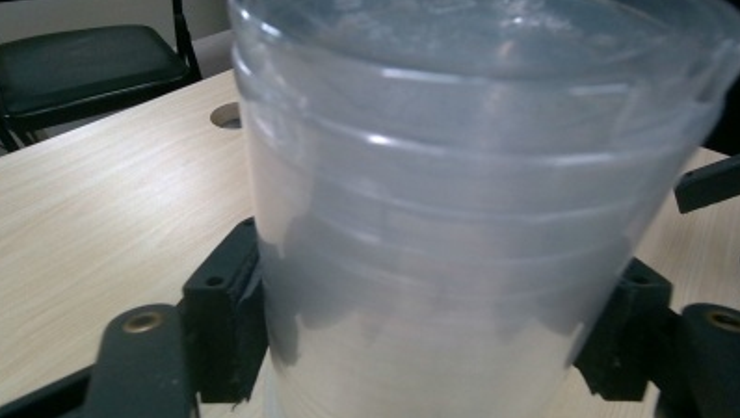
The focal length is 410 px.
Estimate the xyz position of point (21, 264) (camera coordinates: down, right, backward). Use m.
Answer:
(0.034, -0.213, -0.243)

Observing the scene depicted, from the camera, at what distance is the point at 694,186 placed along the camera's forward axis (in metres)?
0.234

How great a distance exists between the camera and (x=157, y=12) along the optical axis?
127.6cm

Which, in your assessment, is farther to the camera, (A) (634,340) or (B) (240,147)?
(B) (240,147)

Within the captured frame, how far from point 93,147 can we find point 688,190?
0.431 m

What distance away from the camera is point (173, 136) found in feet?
1.147

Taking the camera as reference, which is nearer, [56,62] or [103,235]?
[103,235]

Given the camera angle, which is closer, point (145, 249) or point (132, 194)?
point (145, 249)

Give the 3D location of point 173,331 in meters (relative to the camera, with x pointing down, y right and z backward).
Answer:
(0.019, -0.031, -0.063)

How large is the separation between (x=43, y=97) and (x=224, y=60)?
3.116 feet

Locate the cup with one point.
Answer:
(458, 175)

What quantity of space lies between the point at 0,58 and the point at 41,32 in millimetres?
205

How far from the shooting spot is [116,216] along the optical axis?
27.6cm

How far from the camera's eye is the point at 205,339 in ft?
0.232

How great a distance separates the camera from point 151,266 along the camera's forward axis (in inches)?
9.73

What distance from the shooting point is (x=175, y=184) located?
0.996 ft

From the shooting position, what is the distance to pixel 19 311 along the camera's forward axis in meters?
0.221

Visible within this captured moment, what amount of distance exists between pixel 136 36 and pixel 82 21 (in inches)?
8.70
